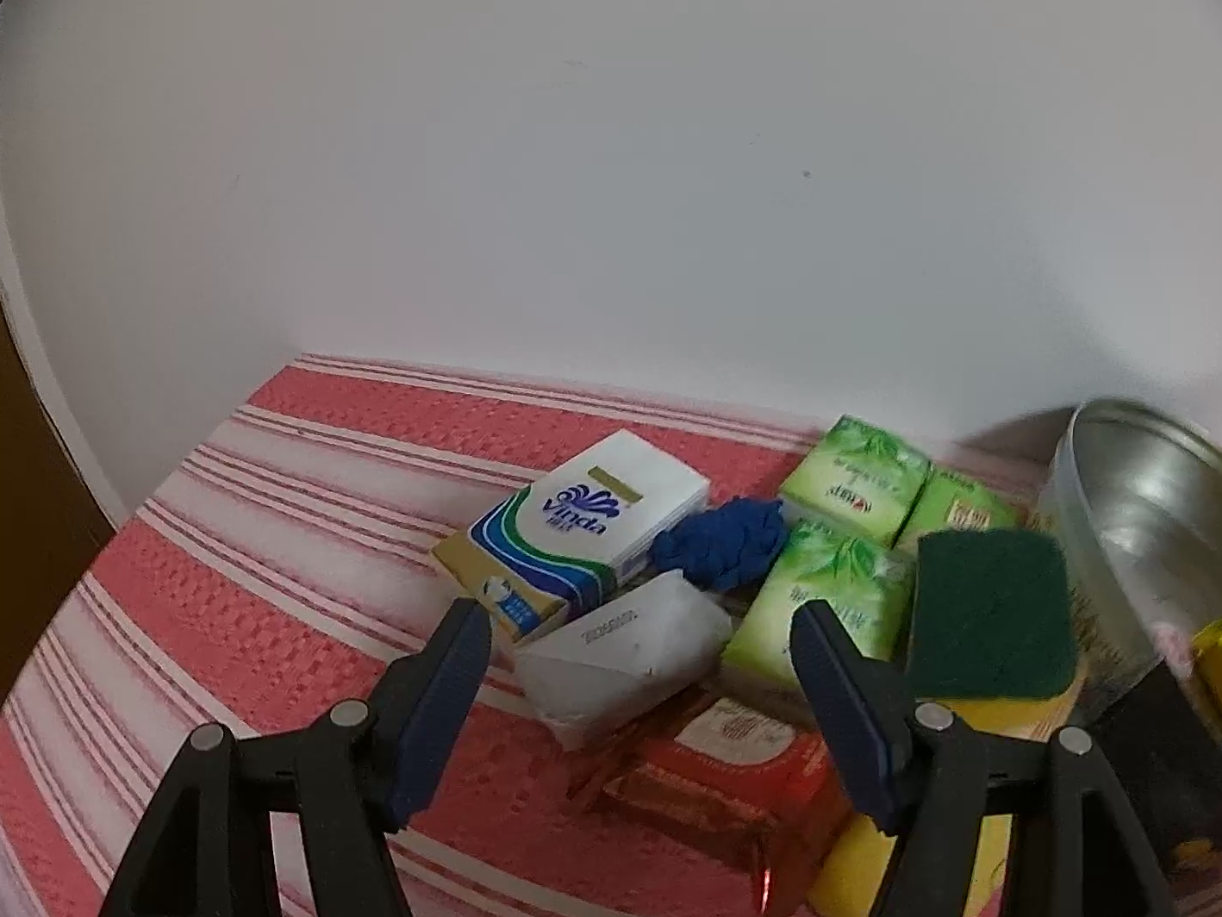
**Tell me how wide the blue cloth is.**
0.031 m

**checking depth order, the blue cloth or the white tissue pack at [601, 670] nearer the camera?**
the white tissue pack

